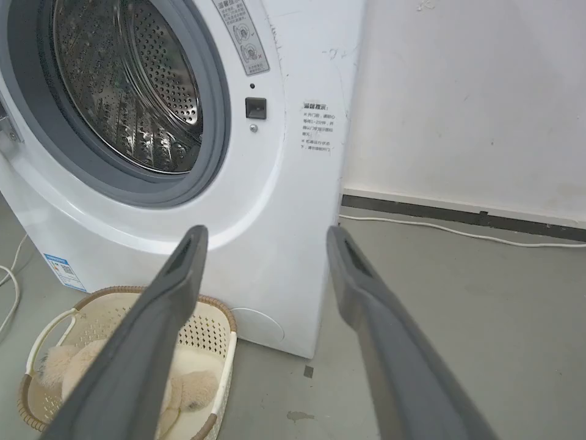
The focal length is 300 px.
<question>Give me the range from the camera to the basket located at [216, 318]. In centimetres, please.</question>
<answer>The distance between the lens and the basket located at [216, 318] is 51.6 cm.</answer>
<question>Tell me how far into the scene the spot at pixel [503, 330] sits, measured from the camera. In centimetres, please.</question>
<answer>The distance from the camera to the spot at pixel [503, 330] is 66.3 cm.</answer>
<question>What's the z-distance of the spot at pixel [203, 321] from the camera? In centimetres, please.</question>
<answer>The spot at pixel [203, 321] lies at roughly 53.4 cm from the camera.</answer>
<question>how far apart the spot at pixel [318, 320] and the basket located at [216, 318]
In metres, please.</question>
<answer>Between the spot at pixel [318, 320] and the basket located at [216, 318], the distance is 0.177 m.</answer>
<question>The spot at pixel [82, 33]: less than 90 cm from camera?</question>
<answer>yes</answer>
